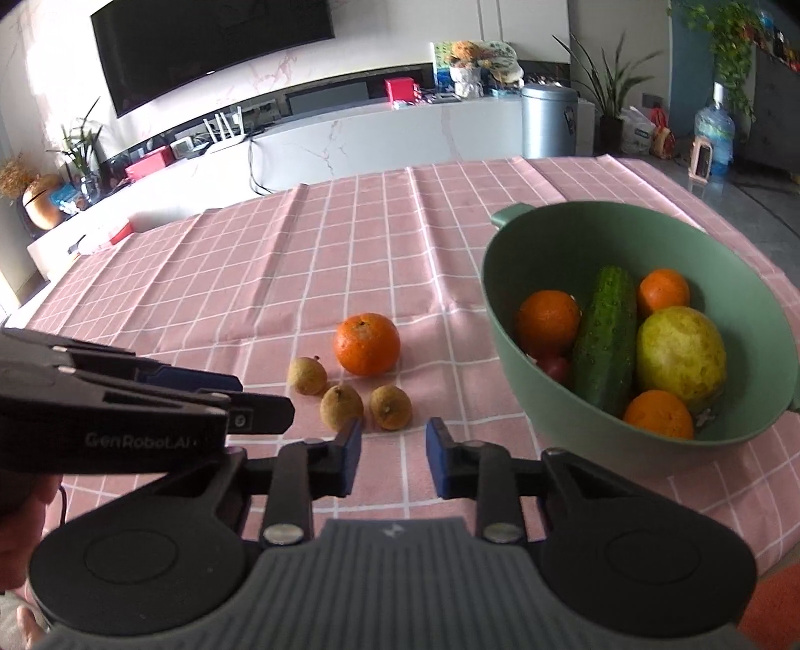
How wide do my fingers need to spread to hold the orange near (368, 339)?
4 cm
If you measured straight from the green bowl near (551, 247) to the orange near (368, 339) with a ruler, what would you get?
That's roughly 14 cm.
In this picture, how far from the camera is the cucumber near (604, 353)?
About 18 cm from the camera.
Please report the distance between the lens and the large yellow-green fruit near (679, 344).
Estimated at 16 cm.
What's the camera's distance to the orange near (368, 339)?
About 23 cm from the camera.
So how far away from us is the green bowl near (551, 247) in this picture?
The green bowl near (551, 247) sits about 24 cm away.
